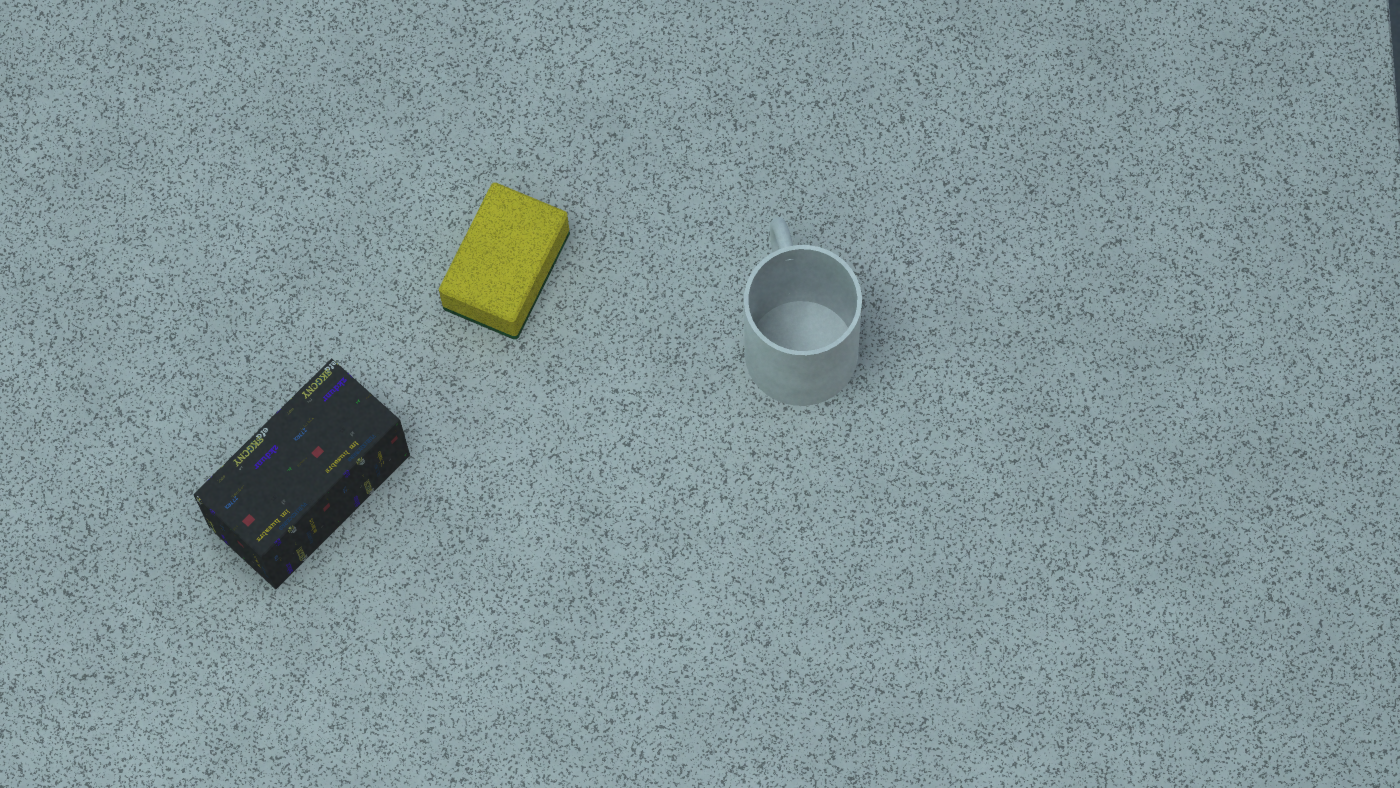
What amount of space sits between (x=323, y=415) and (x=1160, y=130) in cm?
61.8

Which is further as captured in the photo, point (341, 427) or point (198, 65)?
point (198, 65)

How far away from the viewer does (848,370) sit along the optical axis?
2487 millimetres

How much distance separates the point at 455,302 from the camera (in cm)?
250.6

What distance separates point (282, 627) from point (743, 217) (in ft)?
1.396

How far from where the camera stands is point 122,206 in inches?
100.94

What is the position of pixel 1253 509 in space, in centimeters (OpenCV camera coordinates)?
(37.2, 7.8, 247.8)

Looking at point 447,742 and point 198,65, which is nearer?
point 447,742

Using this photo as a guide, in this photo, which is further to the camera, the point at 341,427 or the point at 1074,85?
the point at 1074,85

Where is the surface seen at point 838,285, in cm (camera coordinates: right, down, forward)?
(9.3, -7.3, 247.3)

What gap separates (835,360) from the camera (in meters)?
2.441

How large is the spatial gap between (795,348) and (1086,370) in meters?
0.199

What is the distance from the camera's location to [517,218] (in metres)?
2.516

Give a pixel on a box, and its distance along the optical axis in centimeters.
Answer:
(303, 473), 241.7 centimeters

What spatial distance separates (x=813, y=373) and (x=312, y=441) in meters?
0.334

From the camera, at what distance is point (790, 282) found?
98.14 inches

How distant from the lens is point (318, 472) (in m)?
2.417

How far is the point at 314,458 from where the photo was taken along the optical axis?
2.420 metres
